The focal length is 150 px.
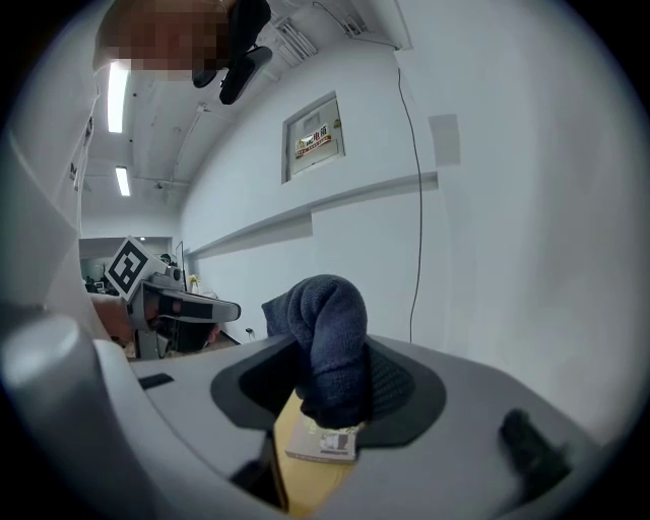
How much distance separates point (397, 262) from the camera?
0.671 m

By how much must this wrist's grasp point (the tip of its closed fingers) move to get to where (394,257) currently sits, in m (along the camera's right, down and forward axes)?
(0.320, -0.054, 0.571)

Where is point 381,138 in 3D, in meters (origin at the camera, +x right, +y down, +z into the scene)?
(0.263, -0.579, 0.610)

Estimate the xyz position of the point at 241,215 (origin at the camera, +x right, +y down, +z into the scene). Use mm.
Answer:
(-813, -396, 1308)

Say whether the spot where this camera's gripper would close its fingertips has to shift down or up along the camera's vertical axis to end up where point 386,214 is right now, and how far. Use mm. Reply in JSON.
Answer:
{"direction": "up", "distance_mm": 257}

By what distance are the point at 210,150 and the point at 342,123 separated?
2.763 metres

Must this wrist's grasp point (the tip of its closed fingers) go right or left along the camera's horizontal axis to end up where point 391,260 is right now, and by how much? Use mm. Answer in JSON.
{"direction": "right", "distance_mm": 308}

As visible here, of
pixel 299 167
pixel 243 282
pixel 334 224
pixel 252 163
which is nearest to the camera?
pixel 334 224

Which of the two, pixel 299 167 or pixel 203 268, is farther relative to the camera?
pixel 203 268

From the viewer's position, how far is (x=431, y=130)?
0.470 meters

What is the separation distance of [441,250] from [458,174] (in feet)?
1.064

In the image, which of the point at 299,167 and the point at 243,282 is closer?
the point at 299,167

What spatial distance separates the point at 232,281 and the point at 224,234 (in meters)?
0.647

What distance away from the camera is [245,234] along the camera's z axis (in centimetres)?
150.4

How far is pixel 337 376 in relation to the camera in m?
0.070

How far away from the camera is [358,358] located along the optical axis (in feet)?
0.248

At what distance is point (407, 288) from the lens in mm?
649

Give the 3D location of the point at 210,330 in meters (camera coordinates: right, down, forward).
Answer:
(-0.162, 0.102, 0.170)

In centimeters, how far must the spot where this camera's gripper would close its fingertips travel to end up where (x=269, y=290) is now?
138.0

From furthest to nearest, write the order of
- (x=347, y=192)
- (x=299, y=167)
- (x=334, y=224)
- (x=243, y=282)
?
(x=243, y=282) > (x=299, y=167) > (x=334, y=224) > (x=347, y=192)

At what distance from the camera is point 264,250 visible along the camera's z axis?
1.374 meters

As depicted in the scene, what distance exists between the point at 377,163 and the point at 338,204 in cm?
29.4

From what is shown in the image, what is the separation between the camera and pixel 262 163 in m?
1.120

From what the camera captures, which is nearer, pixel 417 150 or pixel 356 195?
pixel 417 150

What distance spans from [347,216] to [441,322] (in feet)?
2.261

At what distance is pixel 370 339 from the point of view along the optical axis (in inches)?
3.47

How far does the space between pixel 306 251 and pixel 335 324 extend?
1.032 m
